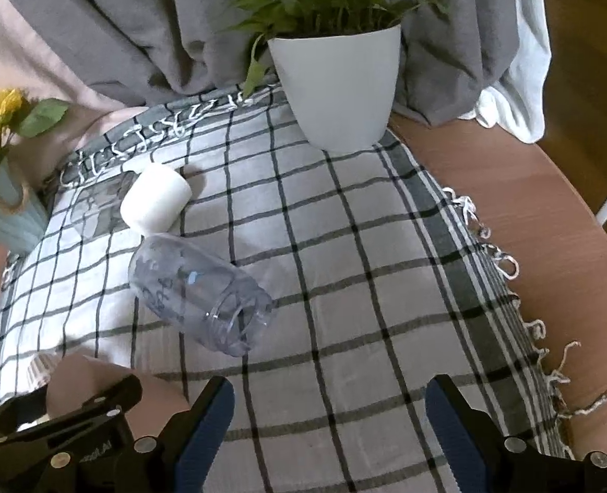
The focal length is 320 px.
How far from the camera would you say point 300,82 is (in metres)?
0.30

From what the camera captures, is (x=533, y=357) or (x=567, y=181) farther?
(x=567, y=181)

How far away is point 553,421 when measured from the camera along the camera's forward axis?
16.4cm

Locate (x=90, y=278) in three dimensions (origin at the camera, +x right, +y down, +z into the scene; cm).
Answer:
(-26.9, 2.9, 33.9)

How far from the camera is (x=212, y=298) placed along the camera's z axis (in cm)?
21.4

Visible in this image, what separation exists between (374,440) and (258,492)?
0.315 ft

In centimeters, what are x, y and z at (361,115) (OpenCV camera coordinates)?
(6.0, -14.7, 33.1)

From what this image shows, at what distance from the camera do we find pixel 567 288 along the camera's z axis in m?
0.23

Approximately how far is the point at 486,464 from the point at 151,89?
55.7 centimetres

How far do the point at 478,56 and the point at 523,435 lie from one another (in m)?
0.39

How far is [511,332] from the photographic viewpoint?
214mm

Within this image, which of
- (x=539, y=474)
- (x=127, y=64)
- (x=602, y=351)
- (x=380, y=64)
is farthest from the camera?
(x=127, y=64)

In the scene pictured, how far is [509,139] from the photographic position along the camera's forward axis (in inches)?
14.33

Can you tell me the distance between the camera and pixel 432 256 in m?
0.27

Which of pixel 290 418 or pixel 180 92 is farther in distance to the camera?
pixel 180 92

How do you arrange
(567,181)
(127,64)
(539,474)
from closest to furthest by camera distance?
(539,474) < (567,181) < (127,64)

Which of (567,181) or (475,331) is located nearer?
(475,331)

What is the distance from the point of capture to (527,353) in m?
0.20

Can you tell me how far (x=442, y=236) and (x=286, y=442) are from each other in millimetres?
222

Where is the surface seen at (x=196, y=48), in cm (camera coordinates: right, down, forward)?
(-15.5, -28.8, 37.9)

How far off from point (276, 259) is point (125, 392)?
0.594 feet

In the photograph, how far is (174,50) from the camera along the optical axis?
0.39m

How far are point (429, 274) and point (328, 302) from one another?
0.296ft
